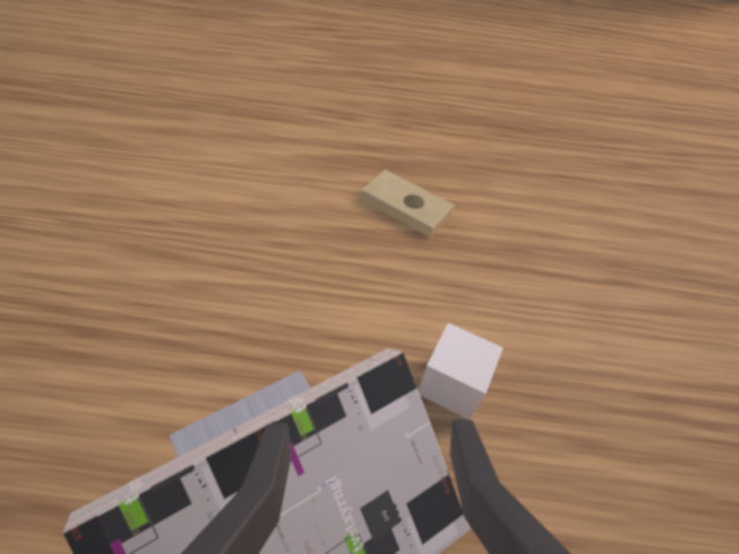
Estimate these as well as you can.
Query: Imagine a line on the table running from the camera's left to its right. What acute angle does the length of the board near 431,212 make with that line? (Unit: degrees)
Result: About 35°.
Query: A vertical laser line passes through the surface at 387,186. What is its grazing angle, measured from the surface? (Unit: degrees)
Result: About 90°.
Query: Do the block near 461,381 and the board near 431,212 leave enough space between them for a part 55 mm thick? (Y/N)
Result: Y.
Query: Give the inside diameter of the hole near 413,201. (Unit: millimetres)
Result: About 15 mm.
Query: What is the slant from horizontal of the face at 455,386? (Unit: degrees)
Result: About 89°.
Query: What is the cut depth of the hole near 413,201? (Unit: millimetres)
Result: About 8 mm.
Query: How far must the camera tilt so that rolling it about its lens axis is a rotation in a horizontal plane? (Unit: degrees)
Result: About 39°.
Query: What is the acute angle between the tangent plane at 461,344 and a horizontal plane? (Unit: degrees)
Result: About 0°.
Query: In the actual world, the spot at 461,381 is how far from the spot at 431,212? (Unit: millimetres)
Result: About 142 mm.
